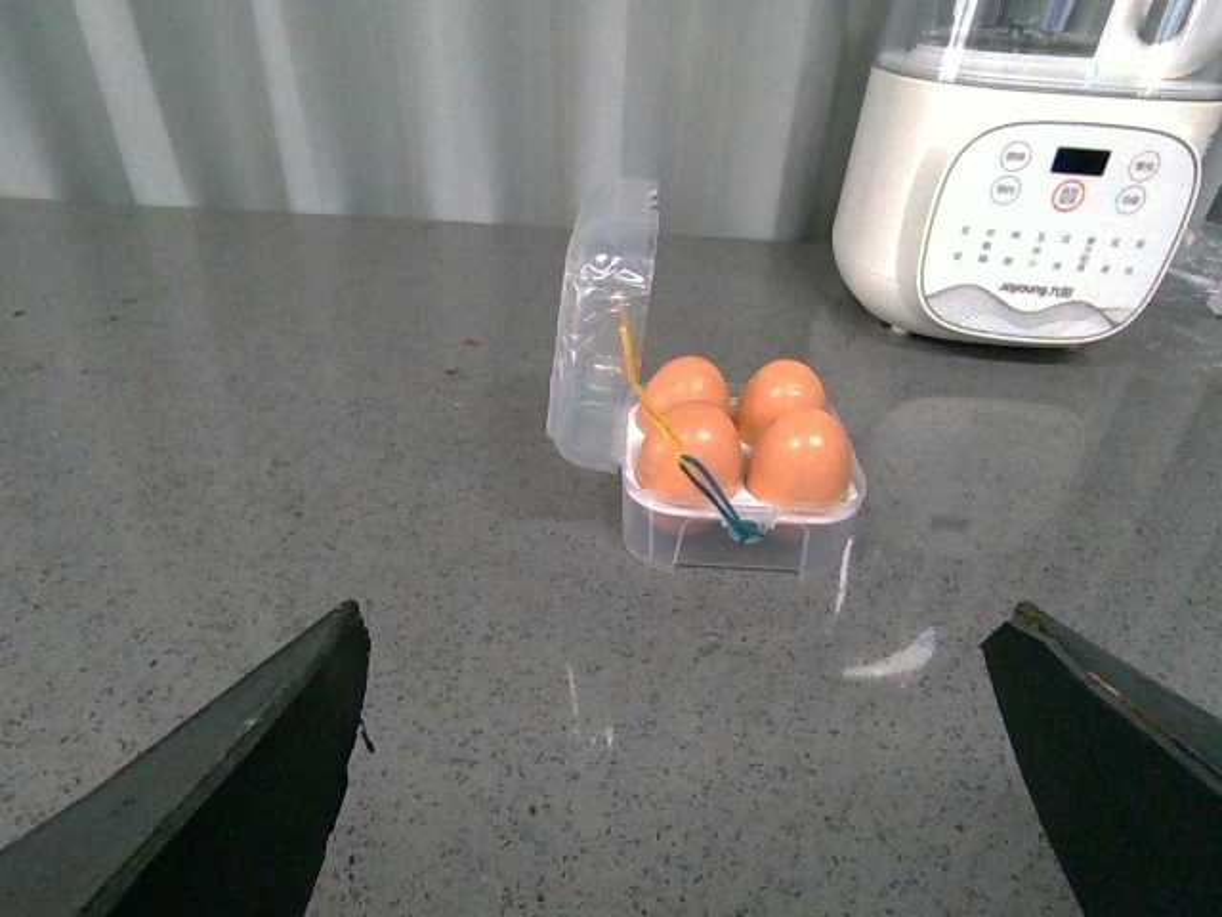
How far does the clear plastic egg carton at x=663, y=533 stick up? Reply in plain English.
It's 3.2cm tall.

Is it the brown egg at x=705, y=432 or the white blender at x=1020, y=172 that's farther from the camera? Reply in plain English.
The white blender is deeper.

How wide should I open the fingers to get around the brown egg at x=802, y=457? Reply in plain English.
That'd be about 3.9cm.

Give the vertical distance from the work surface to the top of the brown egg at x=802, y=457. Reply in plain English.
Its top is 6.0cm up.

